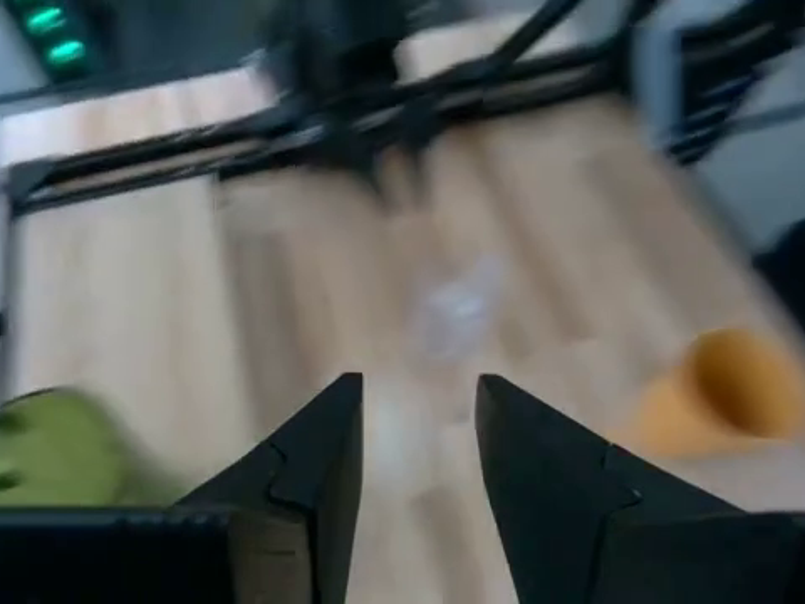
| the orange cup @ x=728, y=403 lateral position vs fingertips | right 26.0 cm |
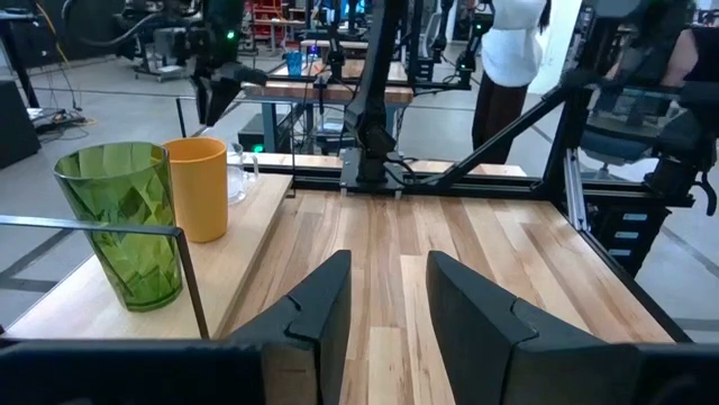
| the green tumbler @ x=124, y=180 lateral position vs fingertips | left 21.0 cm |
